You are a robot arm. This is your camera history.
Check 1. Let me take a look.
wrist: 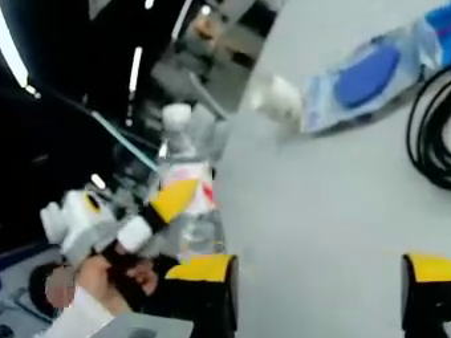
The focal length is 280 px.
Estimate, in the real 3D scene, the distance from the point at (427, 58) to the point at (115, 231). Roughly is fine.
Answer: 15 inches
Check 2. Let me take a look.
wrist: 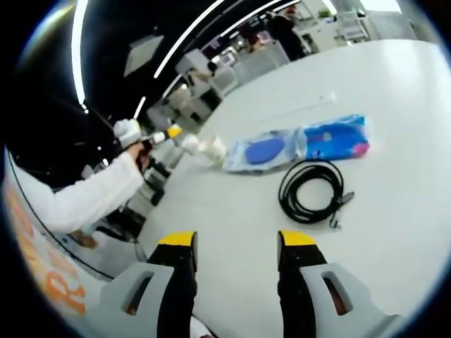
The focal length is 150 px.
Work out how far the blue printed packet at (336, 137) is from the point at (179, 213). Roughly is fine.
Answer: 18 inches
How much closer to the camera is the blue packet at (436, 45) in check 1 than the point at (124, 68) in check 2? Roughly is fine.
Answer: 70 inches
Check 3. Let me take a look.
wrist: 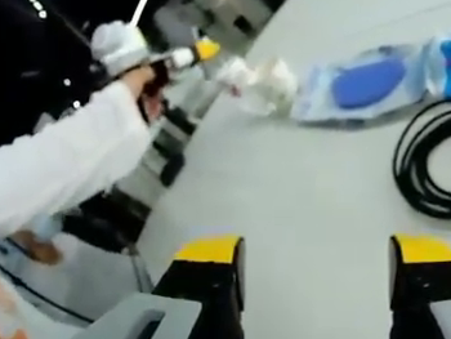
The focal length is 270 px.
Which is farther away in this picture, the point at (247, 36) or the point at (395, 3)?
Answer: the point at (247, 36)
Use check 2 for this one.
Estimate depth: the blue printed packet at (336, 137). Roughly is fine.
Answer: 9 inches
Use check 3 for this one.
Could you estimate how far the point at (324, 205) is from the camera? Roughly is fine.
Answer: 11 inches
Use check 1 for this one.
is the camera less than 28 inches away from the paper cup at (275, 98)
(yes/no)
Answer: yes
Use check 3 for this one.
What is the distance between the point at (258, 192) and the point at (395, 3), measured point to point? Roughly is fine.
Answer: 16 inches
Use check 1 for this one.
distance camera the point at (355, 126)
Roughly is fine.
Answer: 12 inches
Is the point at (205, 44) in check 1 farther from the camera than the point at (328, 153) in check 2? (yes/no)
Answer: yes
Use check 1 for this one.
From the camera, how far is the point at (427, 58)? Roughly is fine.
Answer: 7 inches
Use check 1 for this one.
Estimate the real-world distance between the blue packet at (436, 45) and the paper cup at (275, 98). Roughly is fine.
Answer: 9 inches
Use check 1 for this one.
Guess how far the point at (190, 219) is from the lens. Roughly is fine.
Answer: 11 inches
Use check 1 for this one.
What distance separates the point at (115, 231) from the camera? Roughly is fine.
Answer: 12 inches
